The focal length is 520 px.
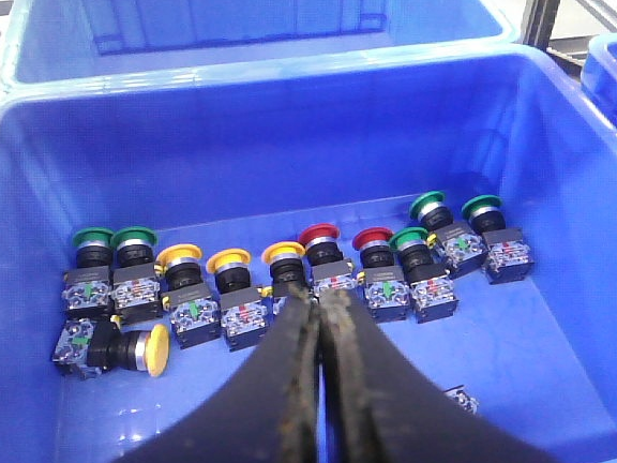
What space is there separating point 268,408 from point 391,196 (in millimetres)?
469

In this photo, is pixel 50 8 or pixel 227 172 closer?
pixel 227 172

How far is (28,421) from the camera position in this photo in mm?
341

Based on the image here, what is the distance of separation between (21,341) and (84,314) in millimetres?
69

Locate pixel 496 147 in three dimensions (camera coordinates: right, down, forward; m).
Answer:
(0.176, -0.079, 0.487)

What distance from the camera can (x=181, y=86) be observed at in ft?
1.265

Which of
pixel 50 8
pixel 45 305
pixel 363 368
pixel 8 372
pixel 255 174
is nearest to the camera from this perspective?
pixel 363 368

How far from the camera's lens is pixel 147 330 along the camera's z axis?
0.403 m

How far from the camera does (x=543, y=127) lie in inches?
16.36

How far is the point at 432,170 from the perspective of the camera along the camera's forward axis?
510 mm

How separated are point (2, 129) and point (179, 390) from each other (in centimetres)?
22.2

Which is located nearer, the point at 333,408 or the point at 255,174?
the point at 333,408

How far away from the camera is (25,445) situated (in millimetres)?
332

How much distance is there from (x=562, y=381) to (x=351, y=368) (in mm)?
389

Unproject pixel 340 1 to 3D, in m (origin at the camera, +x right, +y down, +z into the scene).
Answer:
(0.042, -0.309, 0.695)

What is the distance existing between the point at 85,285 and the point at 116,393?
8.8cm

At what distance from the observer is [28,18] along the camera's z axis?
45.1 cm

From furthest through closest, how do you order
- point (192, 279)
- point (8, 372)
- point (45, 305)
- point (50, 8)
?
1. point (50, 8)
2. point (192, 279)
3. point (45, 305)
4. point (8, 372)

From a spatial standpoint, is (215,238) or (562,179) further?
(215,238)

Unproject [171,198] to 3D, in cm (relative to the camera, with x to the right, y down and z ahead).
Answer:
(-12.1, -2.9, 46.7)

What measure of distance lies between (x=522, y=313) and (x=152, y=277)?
1.012ft

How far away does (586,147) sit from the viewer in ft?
1.217

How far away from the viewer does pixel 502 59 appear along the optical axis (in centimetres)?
42.1
